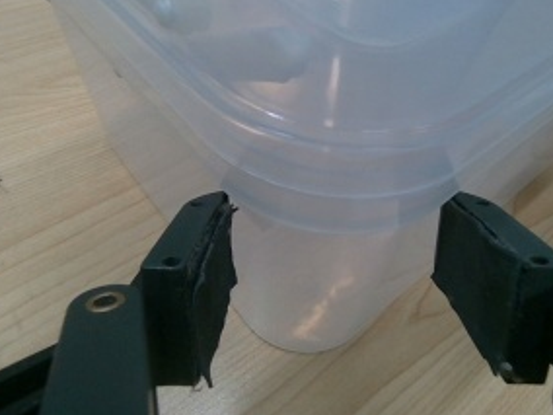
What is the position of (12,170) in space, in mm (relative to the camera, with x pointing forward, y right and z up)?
(213, -131, 18)

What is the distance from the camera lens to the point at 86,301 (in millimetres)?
67

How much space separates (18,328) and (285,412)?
4.16 inches

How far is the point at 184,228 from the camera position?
0.081 meters

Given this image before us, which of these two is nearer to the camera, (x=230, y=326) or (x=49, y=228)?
(x=230, y=326)

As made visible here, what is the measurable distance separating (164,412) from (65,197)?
4.41 inches

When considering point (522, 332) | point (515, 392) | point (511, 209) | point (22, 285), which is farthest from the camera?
point (511, 209)

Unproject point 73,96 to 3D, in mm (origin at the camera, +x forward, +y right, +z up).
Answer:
(250, -119, 65)

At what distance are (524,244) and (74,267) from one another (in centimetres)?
16.9

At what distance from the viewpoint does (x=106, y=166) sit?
0.217 metres

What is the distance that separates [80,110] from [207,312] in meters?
0.206

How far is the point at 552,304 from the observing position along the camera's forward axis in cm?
6.9

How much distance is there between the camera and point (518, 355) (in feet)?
0.238

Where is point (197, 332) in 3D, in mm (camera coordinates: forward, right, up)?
(73, -13, -21)

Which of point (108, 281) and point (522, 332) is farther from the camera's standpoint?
point (108, 281)

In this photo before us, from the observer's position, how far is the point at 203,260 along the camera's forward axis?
3.03 inches

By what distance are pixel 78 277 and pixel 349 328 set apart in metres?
0.112

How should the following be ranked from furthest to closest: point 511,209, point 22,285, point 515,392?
point 511,209 → point 22,285 → point 515,392

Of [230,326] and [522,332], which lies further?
[230,326]

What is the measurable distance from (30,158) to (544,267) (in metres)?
0.230

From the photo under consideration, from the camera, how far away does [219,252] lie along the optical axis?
8.5 cm

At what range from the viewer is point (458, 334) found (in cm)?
16.8

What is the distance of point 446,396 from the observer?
15.3 centimetres
